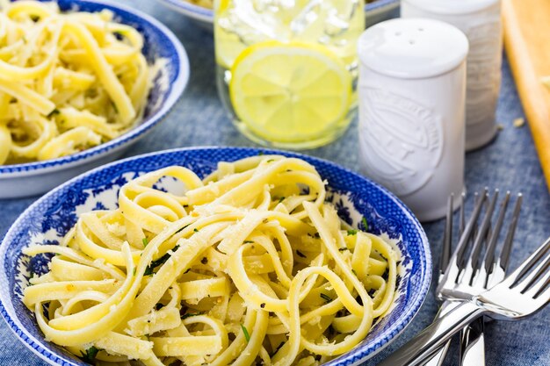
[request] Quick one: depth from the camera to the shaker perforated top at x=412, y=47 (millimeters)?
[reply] 493 millimeters.
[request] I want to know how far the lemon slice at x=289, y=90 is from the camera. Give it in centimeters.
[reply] 54.9 centimeters.
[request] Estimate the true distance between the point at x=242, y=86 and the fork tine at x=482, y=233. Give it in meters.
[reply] 0.134 meters.
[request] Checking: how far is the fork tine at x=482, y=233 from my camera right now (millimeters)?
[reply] 485 millimeters.
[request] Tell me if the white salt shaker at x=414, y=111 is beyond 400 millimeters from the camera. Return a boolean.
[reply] True
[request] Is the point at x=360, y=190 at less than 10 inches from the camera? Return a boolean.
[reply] False
